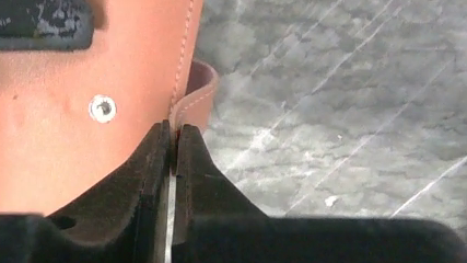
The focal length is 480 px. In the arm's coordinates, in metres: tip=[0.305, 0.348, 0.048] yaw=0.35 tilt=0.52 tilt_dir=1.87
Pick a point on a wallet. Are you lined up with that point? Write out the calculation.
Wallet: at (49, 109)
Where the gripper would land: (176, 90)
Gap right in the image: about -0.041 m
Gap up in the image: about 0.005 m (measured parallel to the ground, though from here the point appears below the landing spot)
Image right, in the arm's axes = (cos(yaw), sin(yaw)) = (cos(0.35), sin(0.35)) = (0.939, 0.343)
Image up, in the arm's axes = (-sin(yaw), cos(yaw)) = (-0.343, 0.939)
Move = gap right * image right + gap up * image up = -0.041 * (0.939, 0.343) + 0.005 * (-0.343, 0.939) = (-0.040, -0.009) m
Goal = tip + move = (0.305, 0.348) + (-0.040, -0.009) = (0.265, 0.339) m
Distance to move = sqrt((-0.040)^2 + (-0.009)^2) = 0.041 m
Lined up (within 0.02 m)? 0.041 >= 0.02, so no
